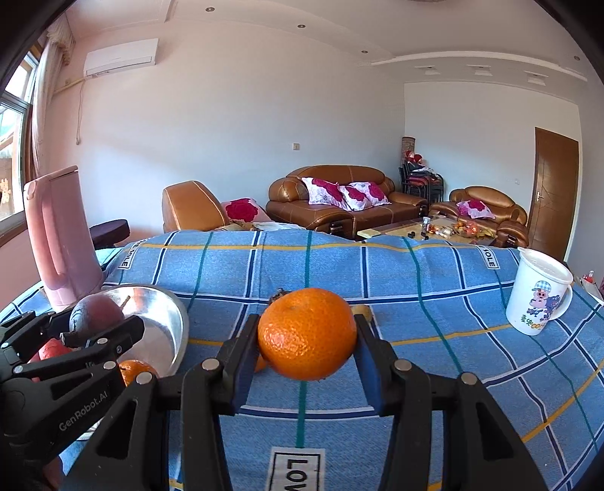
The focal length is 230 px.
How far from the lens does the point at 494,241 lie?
1.628 m

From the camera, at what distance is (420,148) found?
3.650 meters

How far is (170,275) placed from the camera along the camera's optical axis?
31.3 centimetres

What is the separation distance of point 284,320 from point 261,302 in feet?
0.681

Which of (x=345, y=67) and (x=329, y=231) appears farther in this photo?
(x=345, y=67)

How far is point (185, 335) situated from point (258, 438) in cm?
11.0

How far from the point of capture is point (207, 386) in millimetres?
61

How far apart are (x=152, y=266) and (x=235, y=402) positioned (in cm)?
34.0

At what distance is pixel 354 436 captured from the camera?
0.434ft

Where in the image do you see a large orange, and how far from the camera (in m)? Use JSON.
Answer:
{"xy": [307, 334], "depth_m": 0.089}

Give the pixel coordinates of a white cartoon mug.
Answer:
[537,293]

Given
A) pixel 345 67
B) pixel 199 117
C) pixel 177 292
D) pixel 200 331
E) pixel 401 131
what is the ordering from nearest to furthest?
1. pixel 200 331
2. pixel 177 292
3. pixel 199 117
4. pixel 345 67
5. pixel 401 131

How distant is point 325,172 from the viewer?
2.746 metres

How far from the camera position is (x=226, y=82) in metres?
1.873

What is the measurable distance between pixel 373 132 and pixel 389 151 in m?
0.539

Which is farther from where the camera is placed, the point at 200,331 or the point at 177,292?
the point at 177,292

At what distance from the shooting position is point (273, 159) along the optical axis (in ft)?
8.345

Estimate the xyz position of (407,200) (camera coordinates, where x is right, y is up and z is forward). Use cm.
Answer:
(151.0, 87.8, 309.8)

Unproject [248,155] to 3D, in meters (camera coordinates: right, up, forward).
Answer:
(-0.630, 1.173, 2.360)
